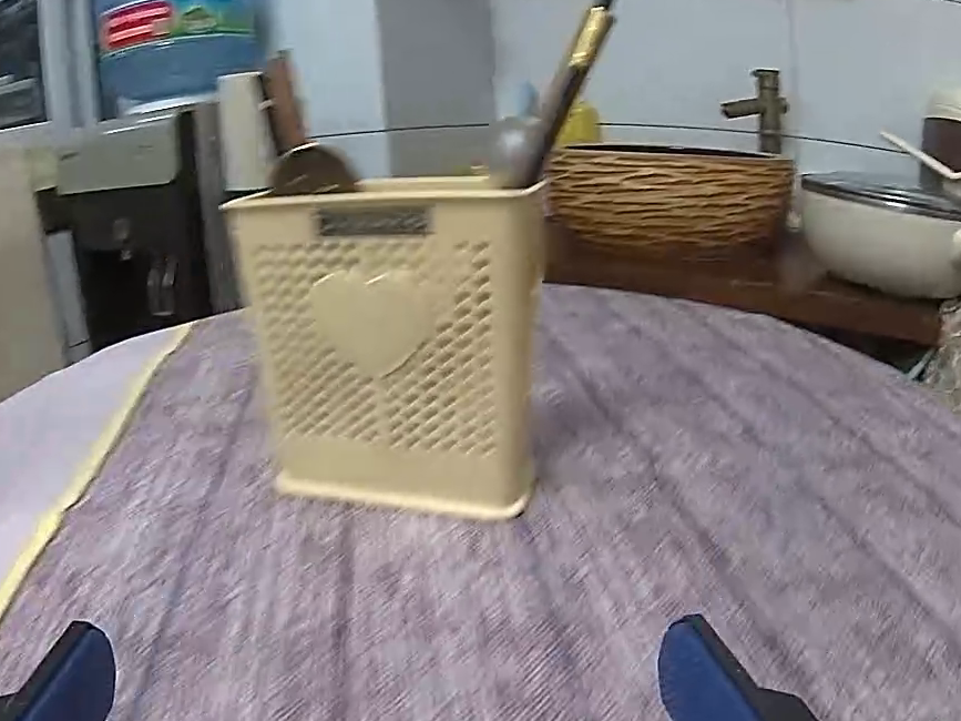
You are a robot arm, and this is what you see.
Ignore everything else; how wide is the cream perforated utensil holder? Report lengths in m.
Answer: 0.131
Distance of the woven basket located at 619,195 from the lens? Report lengths in m.
Answer: 0.799
Depth of the cream perforated utensil holder from the viewer? Report lengths in m.
Answer: 0.291
